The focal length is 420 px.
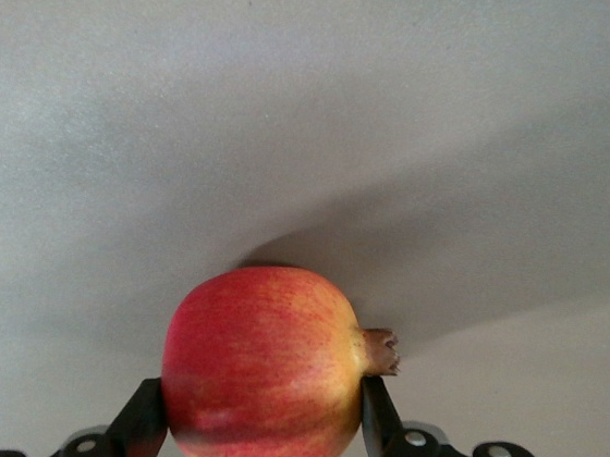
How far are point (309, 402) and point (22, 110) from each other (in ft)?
0.483

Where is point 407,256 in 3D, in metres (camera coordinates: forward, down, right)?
(0.170, 0.011, 0.041)

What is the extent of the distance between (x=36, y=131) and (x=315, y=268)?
0.398 ft

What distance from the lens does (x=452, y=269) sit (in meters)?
0.172

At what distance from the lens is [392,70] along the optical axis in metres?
0.143

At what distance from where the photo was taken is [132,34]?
14.1cm

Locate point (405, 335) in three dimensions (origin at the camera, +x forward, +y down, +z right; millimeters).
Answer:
(189, 48, 45)

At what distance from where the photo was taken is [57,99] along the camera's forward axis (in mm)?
151

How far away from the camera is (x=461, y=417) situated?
0.210 metres

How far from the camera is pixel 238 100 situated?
148mm

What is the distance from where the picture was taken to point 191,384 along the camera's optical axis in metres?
0.128

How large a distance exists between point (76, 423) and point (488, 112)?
26.1 centimetres

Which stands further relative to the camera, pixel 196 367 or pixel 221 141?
pixel 221 141

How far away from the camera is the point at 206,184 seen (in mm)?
163

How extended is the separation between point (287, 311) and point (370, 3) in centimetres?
10.1

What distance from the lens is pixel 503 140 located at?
0.151 m

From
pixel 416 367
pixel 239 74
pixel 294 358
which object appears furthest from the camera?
pixel 416 367

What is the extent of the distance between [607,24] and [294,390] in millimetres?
148

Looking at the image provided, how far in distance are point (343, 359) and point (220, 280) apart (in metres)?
0.051

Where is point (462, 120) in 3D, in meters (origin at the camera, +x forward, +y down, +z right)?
(0.148, -0.038, 0.054)

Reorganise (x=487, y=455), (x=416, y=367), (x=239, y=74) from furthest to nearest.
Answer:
(x=416, y=367), (x=239, y=74), (x=487, y=455)

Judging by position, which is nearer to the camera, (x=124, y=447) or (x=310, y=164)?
(x=124, y=447)
